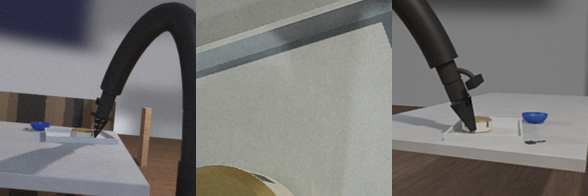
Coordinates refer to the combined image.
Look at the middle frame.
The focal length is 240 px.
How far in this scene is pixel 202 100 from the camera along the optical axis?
175 millimetres

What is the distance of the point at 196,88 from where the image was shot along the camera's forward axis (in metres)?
0.182

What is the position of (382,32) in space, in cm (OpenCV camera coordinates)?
(5.6, -4.1, 15.1)

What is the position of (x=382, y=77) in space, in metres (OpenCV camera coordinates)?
(0.052, -0.012, 0.138)

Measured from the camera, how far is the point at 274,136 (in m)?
0.146

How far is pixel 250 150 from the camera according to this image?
147 mm

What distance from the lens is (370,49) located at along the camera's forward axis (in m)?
0.149

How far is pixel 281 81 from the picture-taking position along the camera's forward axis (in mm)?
161

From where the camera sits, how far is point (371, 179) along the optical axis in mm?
117

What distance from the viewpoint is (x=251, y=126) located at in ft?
0.506
